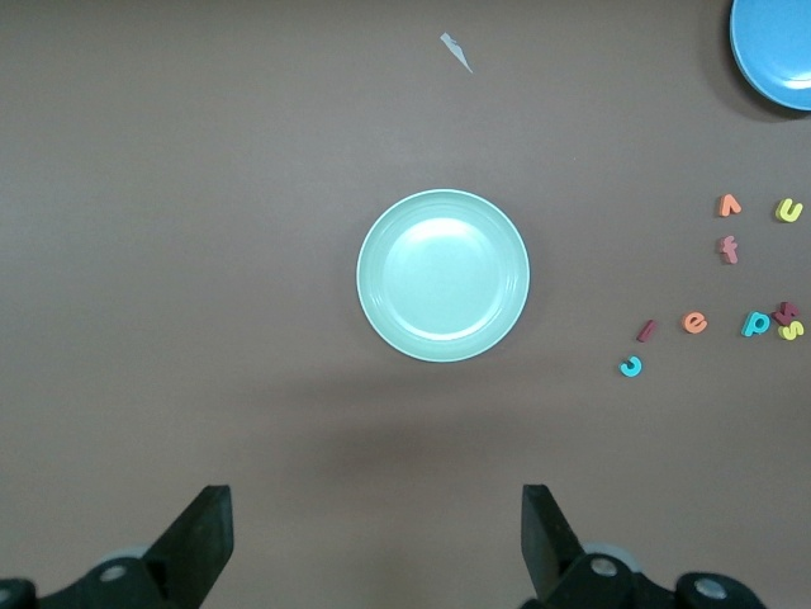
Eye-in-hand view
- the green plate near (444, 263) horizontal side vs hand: right
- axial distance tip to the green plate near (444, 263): 42.4 centimeters
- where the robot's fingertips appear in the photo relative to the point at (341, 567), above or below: above
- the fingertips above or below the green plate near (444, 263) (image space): below
